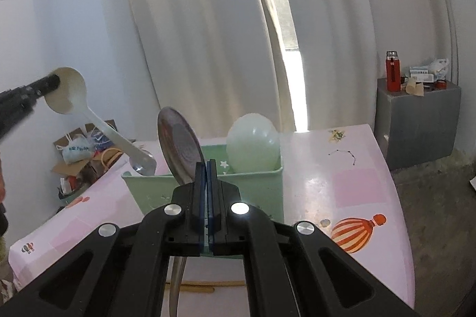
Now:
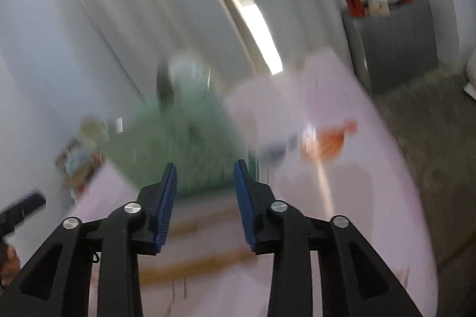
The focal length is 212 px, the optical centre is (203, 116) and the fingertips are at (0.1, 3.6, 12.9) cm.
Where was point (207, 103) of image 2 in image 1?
[273, 179]
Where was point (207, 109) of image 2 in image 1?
[273, 185]
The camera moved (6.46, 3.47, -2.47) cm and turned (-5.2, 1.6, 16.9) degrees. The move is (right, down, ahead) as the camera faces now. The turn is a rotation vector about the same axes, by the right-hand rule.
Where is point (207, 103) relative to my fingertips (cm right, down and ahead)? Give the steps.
Same point in image 1: (273, 179)
Lens distortion: too large to triangulate
Estimated depth ≈ 20.0 cm
Right of the camera = (x − centre x) × depth / focal length = (207 − 203) × 20.0 / 212 = 0.4 cm
Down from the camera = (y − centre y) × depth / focal length = (103 − 116) × 20.0 / 212 = -1.2 cm
Offset = (right, down, depth) − fingertips = (0.4, -1.2, 20.0) − (0.1, 3.6, 12.9) = (0.3, -4.8, 7.1) cm
Between the fingers? no
